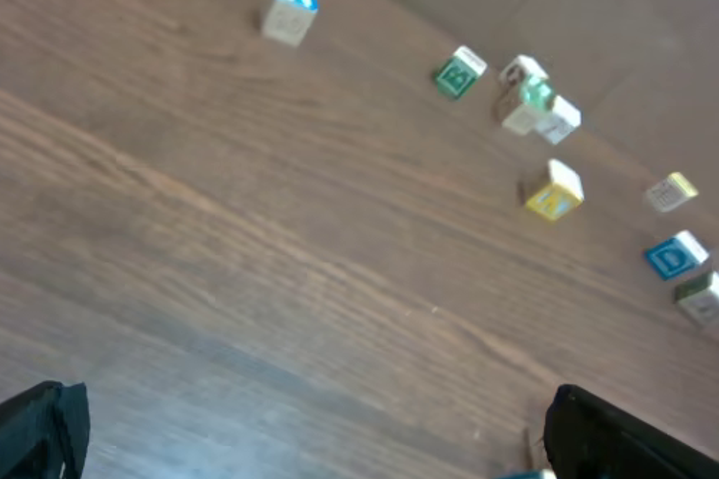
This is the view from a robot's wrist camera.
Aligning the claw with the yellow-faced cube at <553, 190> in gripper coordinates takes 19.2 cm right and 4.5 cm down.
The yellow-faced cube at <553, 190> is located 33.2 cm from the end effector's fingertips.
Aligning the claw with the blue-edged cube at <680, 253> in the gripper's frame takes 32.8 cm right and 10.9 cm down.
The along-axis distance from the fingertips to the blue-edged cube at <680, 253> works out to 28.6 cm.
